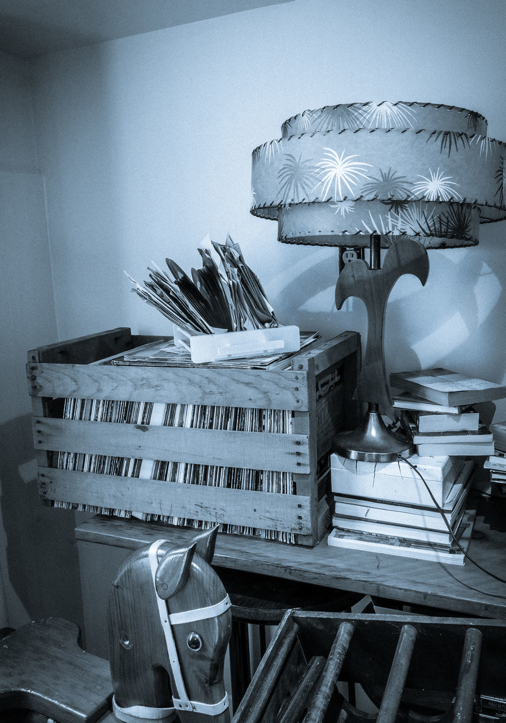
the metal lamp base disc z distance from camera - 1.3 m.
3D distance between the white box seen at column 394, row 479 and the wooden crate seen at column 203, row 386 - 0.3 m.
bigger in real life the metal lamp base disc or the wooden crate seen at column 203, row 386 - The wooden crate.
